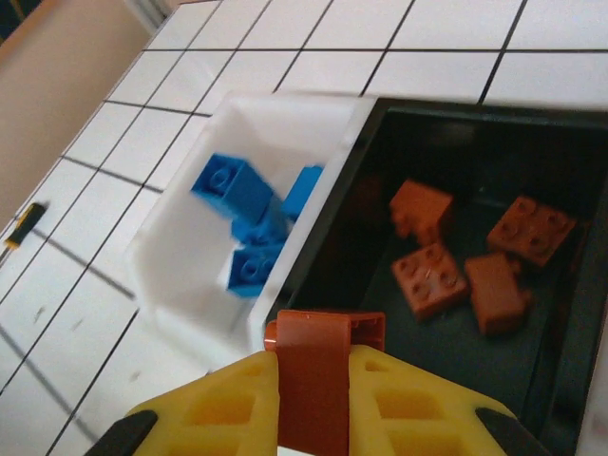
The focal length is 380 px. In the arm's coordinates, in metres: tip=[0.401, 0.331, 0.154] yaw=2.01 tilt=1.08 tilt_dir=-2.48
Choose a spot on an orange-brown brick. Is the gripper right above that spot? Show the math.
Orange-brown brick: at (322, 348)
Spot straight below the gripper: (312, 370)
Error right in the picture ≈ 0.007 m
Error up in the picture ≈ 0.001 m
Picture right, in the arm's axes = (cos(yaw), sin(yaw)) = (cos(2.01), sin(2.01)) = (-0.425, 0.905)
Picture up, in the arm's axes = (-sin(yaw), cos(yaw)) = (-0.905, -0.425)
Move = error right × picture right + error up × picture up = 0.007 × (-0.425, 0.905) + 0.001 × (-0.905, -0.425) = (-0.004, 0.006) m
Goal = tip + move = (0.401, 0.331) + (-0.004, 0.006) = (0.397, 0.337) m
Distance to move = √((-0.004)² + 0.006²) = 0.007 m
Lined up (within 0.02 m)? 0.007 < 0.02, so yes
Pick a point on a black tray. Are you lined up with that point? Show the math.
Black tray: at (457, 152)
Spot straight below the gripper: (312, 370)
Error right in the picture ≈ 0.055 m
Error up in the picture ≈ 0.127 m
Picture right, in the arm's axes = (cos(yaw), sin(yaw)) = (cos(2.01), sin(2.01)) = (-0.425, 0.905)
Picture up, in the arm's axes = (-sin(yaw), cos(yaw)) = (-0.905, -0.425)
Move = error right × picture right + error up × picture up = 0.055 × (-0.425, 0.905) + 0.127 × (-0.905, -0.425) = (-0.138, -0.004) m
Goal = tip + move = (0.401, 0.331) + (-0.138, -0.004) = (0.263, 0.327) m
Distance to move = √((-0.138)² + (-0.004)²) = 0.138 m
Lined up (within 0.02 m)? 0.138 ≥ 0.02, so no
